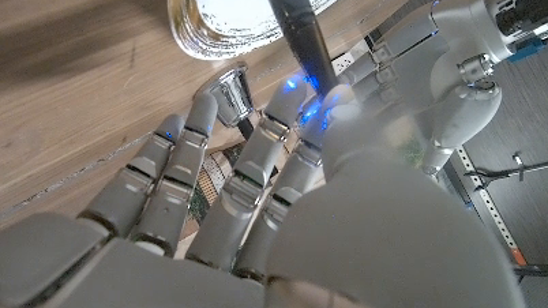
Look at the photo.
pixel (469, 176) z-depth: 84.4 in
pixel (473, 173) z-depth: 83.4 in
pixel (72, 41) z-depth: 5.6 in
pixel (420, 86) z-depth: 14.2 in
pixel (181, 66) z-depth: 10.1 in
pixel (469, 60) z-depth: 12.9 in
